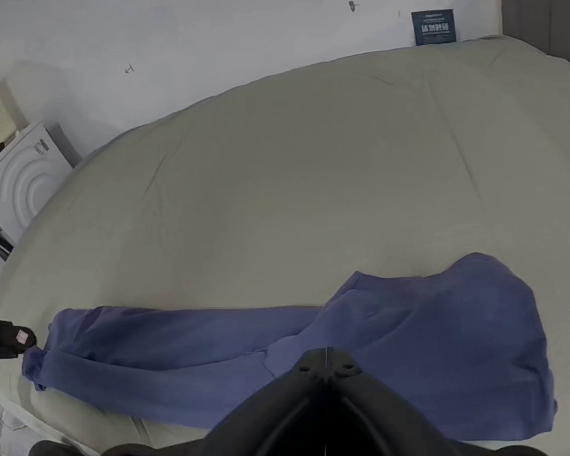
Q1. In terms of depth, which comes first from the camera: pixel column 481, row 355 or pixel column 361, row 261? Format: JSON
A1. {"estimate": "pixel column 481, row 355"}

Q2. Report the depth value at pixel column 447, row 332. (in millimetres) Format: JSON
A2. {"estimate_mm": 188}

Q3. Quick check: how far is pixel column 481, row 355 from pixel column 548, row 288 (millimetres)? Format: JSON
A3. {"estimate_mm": 114}

